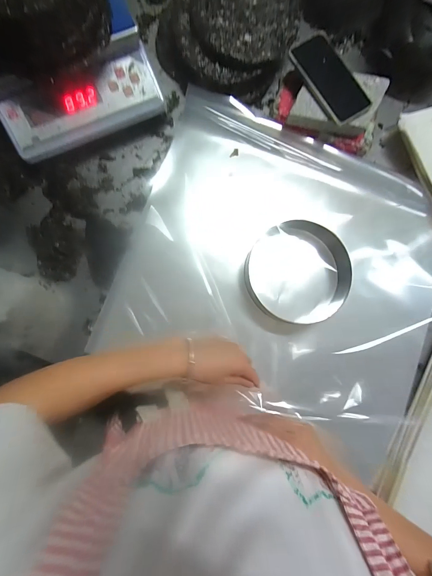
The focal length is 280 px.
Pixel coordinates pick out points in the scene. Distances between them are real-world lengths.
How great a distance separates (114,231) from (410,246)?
58.6 cm

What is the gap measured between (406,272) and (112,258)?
56.5cm

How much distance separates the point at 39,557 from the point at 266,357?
0.42 metres

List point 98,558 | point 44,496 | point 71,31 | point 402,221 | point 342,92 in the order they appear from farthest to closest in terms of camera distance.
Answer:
point 402,221
point 342,92
point 71,31
point 44,496
point 98,558

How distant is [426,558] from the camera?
311mm

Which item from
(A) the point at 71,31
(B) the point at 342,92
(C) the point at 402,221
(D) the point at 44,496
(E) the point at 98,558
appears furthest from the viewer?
(C) the point at 402,221

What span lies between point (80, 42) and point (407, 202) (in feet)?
2.11

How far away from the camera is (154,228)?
49.2 cm

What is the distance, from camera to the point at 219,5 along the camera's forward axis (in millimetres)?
512

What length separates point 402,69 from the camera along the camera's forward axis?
57.9cm

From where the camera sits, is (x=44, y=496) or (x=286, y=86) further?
(x=286, y=86)

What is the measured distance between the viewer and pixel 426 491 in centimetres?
55.2

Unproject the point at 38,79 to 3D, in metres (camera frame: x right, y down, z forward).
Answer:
(-0.283, -0.332, 0.441)

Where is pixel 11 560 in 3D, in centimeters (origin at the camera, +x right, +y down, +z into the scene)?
(-11.9, 15.8, 16.0)

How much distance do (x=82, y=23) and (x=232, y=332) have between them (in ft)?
1.78

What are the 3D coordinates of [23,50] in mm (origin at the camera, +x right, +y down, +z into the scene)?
(-281, -348, 405)

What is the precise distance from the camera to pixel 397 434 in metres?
0.49

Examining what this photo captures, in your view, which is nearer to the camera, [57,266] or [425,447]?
[57,266]

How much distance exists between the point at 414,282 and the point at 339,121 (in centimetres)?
32.7

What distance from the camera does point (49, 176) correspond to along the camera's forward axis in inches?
20.70

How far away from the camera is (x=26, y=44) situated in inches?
15.67

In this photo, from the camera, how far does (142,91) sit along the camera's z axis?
50.1 cm

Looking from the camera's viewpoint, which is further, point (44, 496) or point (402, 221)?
point (402, 221)
